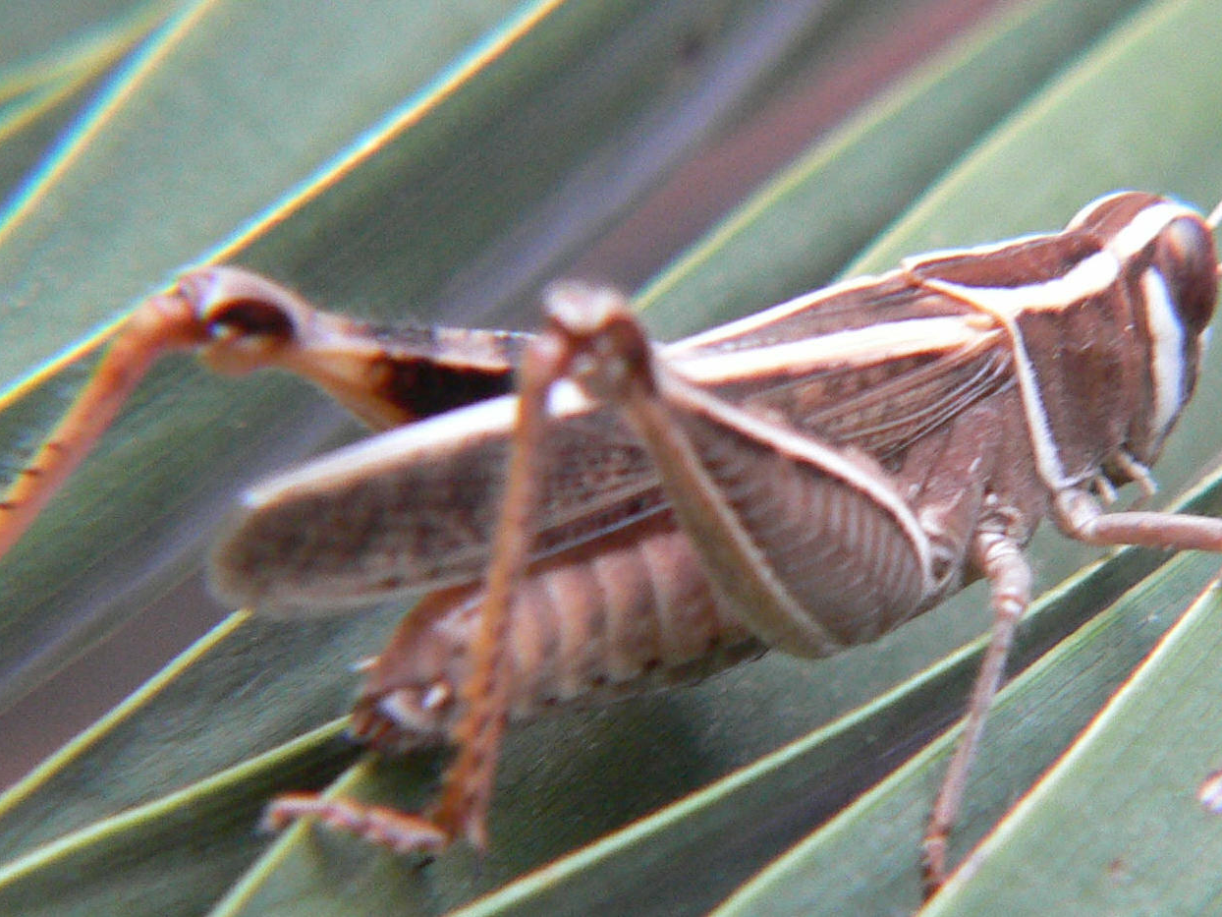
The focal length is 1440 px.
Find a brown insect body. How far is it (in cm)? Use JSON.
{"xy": [619, 500], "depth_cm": 6.4}
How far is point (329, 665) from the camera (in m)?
0.068
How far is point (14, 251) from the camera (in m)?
0.071
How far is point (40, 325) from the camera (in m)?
0.071
